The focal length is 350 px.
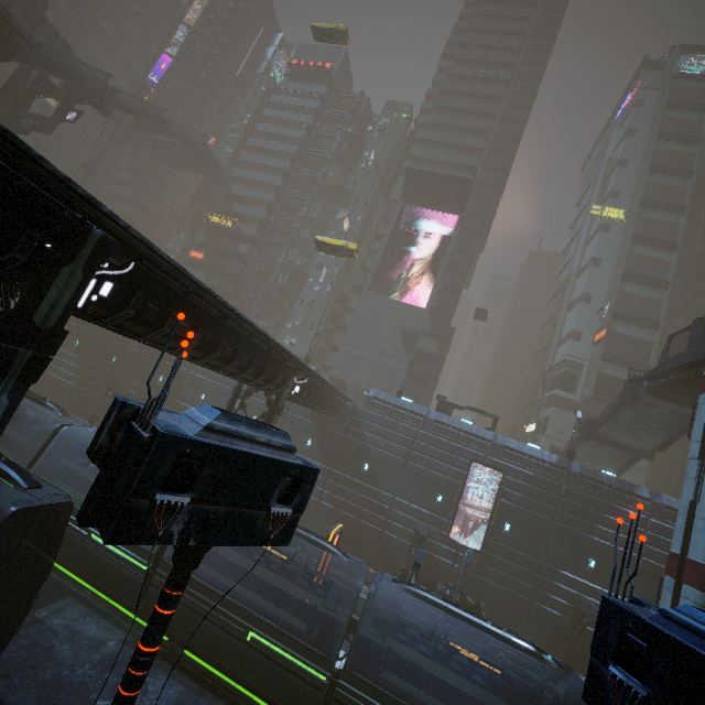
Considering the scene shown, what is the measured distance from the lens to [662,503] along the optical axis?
1062 inches

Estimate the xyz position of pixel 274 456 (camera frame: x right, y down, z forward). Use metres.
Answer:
(-1.12, 1.50, 5.07)

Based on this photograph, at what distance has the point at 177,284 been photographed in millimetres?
9828

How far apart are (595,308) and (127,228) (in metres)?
58.2

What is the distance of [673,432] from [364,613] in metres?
29.7

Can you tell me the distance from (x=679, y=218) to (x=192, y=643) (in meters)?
69.1

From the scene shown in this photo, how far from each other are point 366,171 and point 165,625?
5973cm

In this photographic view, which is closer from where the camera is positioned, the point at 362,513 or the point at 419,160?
the point at 362,513

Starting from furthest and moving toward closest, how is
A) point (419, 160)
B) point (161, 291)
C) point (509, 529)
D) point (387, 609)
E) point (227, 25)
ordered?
point (227, 25), point (419, 160), point (509, 529), point (387, 609), point (161, 291)

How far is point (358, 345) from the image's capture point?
45.9m

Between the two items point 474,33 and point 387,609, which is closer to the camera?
point 387,609

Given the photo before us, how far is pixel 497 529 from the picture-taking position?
2814 centimetres

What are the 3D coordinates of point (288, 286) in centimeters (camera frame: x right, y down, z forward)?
(-978, -995, 5350)

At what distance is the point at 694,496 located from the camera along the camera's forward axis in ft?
53.4

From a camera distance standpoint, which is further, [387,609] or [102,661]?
[387,609]

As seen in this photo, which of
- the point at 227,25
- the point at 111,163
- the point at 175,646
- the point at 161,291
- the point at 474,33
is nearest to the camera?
the point at 161,291

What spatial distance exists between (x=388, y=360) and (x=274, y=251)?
25.1 metres

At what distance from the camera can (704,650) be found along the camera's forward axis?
12.1 ft

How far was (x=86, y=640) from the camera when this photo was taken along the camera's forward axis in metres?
13.5

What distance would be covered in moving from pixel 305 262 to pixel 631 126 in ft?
187

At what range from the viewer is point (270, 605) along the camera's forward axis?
13664mm

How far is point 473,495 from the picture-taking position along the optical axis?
2891cm

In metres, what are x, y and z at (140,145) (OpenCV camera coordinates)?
(-36.41, -35.47, 60.53)
